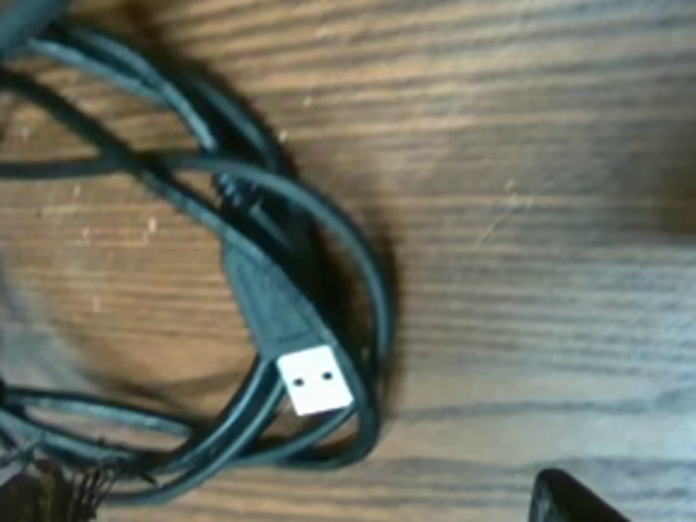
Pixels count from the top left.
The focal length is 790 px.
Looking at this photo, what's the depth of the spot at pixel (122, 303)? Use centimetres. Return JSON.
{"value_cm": 18.4}

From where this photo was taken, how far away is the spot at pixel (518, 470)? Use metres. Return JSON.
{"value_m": 0.149}

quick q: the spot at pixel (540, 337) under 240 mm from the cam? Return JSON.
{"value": true}

